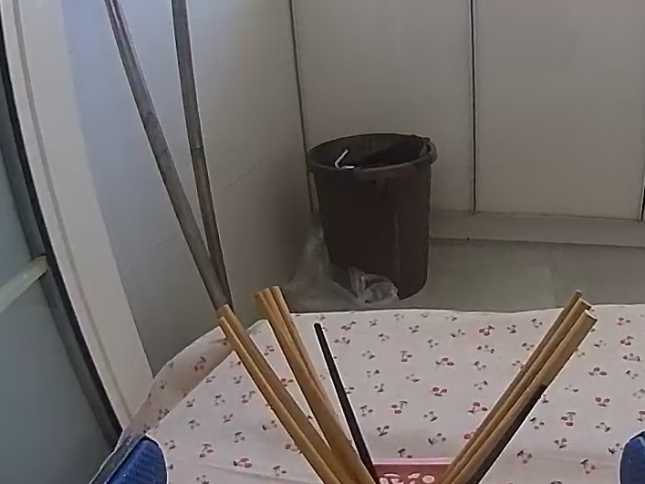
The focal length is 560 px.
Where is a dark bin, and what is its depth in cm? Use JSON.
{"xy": [373, 180], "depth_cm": 101.2}
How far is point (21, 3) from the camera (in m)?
0.321
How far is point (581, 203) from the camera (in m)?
1.250
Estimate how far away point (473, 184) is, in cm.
127.6
